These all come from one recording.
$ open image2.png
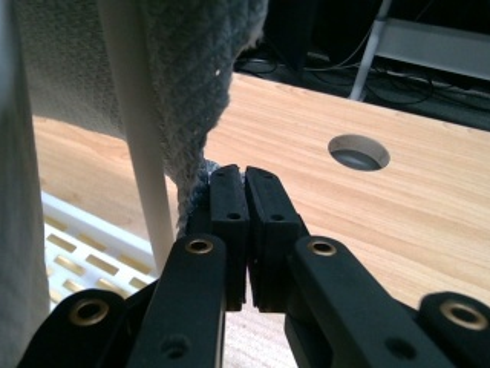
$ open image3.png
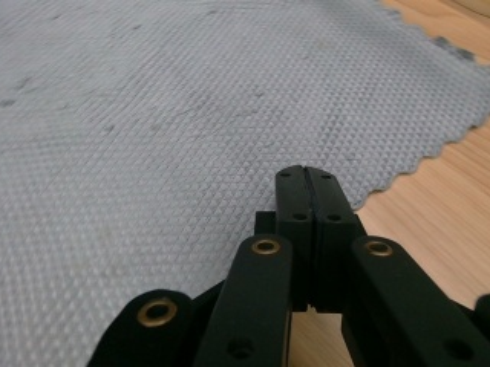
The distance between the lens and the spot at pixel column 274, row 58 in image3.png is 17 centimeters.
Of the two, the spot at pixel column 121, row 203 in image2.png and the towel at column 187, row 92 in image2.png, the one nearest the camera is the towel at column 187, row 92 in image2.png.
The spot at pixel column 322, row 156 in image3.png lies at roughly 14 centimeters from the camera.
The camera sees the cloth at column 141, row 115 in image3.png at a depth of 16 centimeters.
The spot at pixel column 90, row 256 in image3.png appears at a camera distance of 13 centimeters.
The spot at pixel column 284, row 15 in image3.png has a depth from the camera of 19 centimeters.
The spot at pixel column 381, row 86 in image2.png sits 171 centimeters from the camera.
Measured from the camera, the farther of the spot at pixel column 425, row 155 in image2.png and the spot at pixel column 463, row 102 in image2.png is the spot at pixel column 463, row 102 in image2.png.
